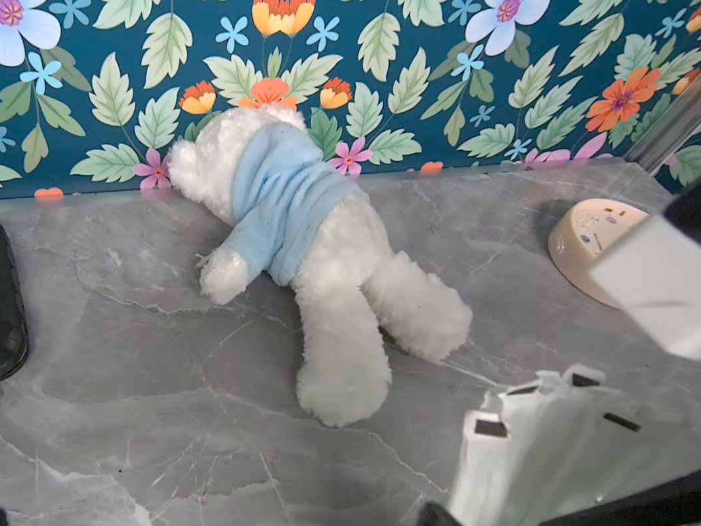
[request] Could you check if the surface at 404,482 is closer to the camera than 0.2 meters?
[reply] Nope.
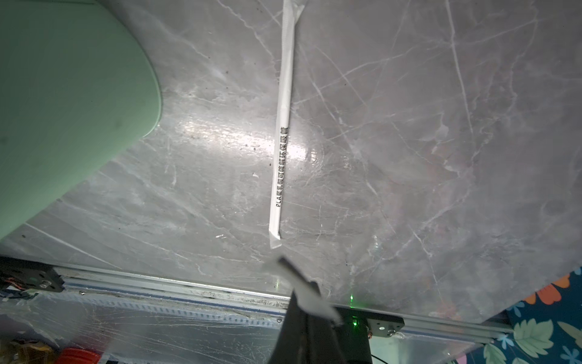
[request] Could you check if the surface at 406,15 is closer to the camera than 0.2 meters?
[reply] Yep.
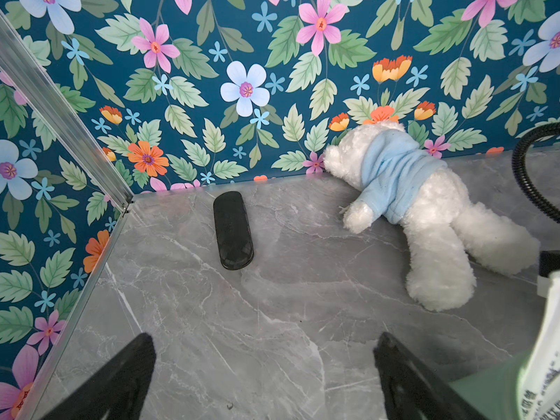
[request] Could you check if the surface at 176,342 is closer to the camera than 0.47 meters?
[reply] Yep.
